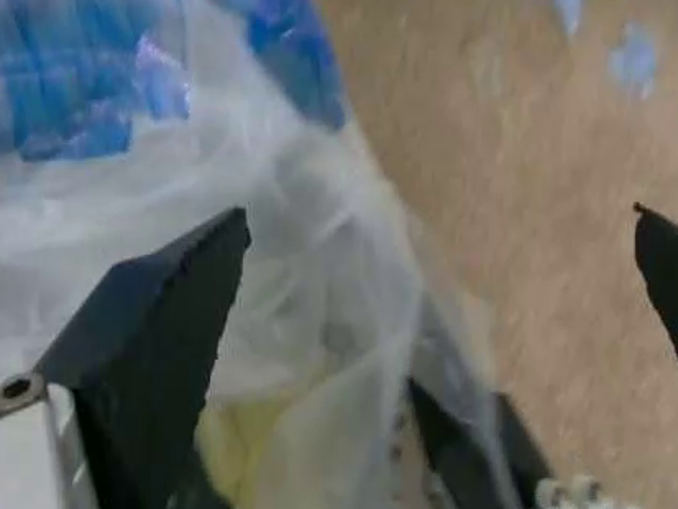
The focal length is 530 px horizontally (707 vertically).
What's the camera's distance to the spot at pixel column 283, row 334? 18.2 centimeters
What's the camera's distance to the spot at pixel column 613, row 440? 49.2 centimeters
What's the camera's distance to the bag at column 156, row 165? 16.2 centimeters
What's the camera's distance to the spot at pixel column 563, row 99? 53.8 centimeters
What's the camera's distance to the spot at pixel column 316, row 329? 18.3 centimeters
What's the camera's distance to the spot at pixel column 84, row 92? 15.6 centimeters
